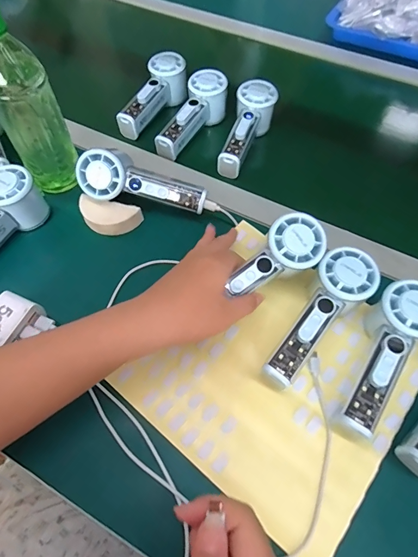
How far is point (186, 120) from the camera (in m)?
0.508
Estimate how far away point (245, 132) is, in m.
0.488
